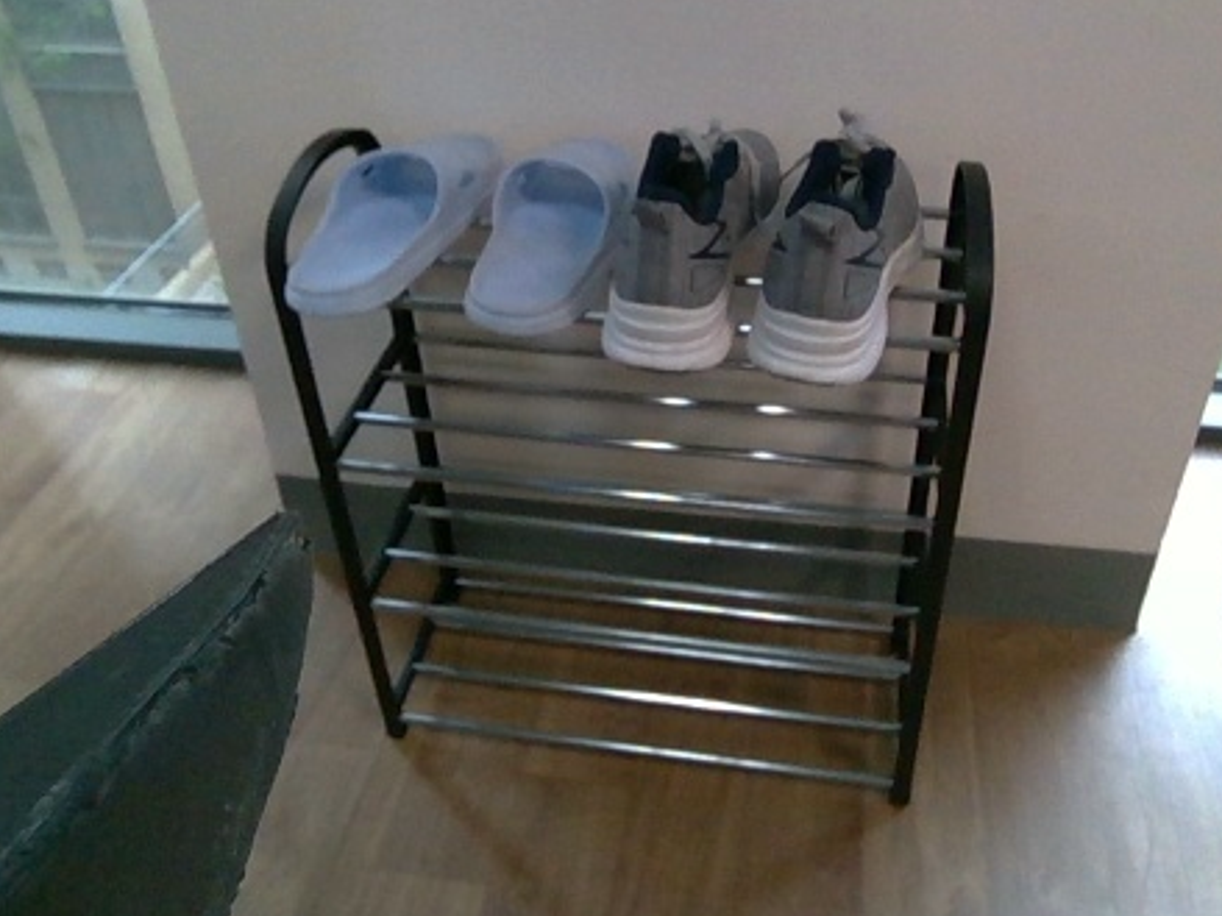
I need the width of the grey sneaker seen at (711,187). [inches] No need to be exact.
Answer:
The grey sneaker seen at (711,187): about 3 in.
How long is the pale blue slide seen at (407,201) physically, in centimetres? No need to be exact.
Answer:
It comes to about 17 cm.
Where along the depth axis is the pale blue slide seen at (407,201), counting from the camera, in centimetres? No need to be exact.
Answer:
About 76 cm from the camera.
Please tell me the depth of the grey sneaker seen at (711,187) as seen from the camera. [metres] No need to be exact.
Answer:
The camera is 0.68 m from the grey sneaker seen at (711,187).
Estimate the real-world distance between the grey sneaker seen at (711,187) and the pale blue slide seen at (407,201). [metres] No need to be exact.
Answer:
Straight line: 0.22 m.
